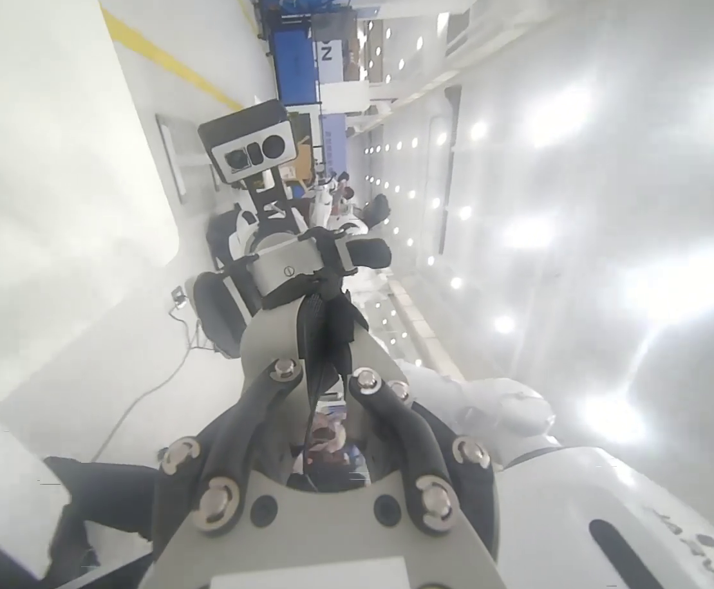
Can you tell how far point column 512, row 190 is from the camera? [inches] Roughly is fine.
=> 186 inches or so.
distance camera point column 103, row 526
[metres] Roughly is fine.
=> I'd estimate 0.67 metres.
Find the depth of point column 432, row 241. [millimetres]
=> 6699 millimetres, roughly.
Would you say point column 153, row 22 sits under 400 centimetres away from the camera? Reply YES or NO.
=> YES.
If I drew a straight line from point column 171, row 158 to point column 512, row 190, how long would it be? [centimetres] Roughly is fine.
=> Close to 468 centimetres.
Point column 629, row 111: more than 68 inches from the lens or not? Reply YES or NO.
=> YES.
